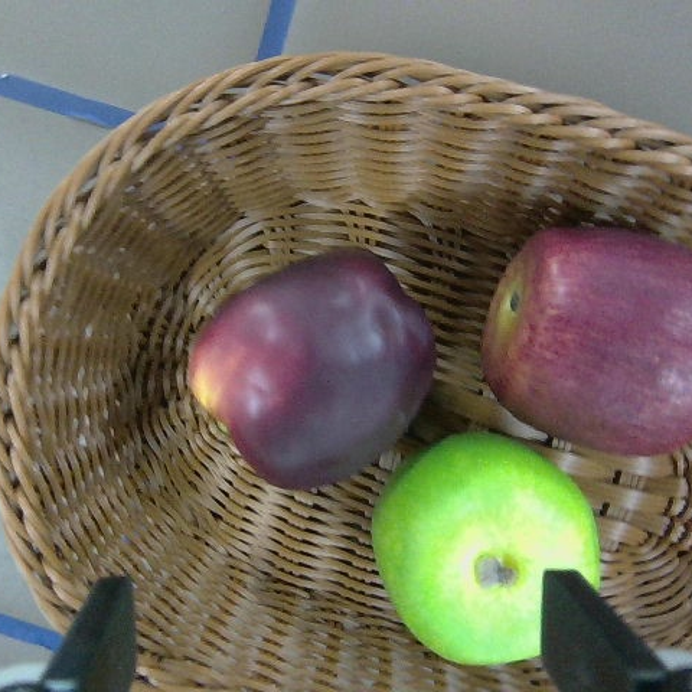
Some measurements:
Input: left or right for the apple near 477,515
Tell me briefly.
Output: Easy: right.
